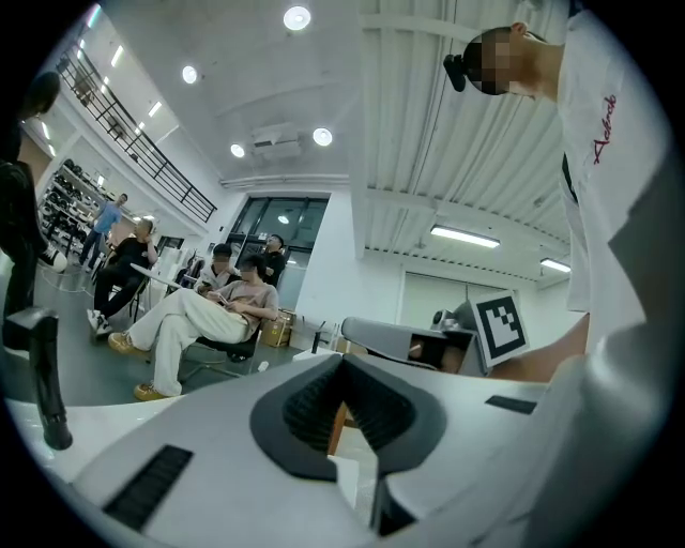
Which one is more in the foreground, pixel (x=226, y=291) or pixel (x=415, y=339)? pixel (x=415, y=339)
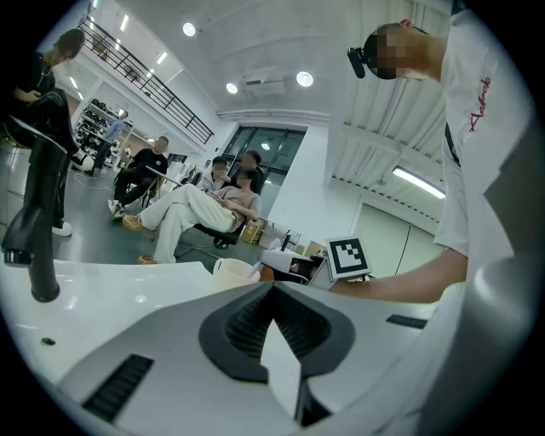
Which one is more in the foreground, pixel (x=292, y=160) or pixel (x=195, y=159)? pixel (x=292, y=160)
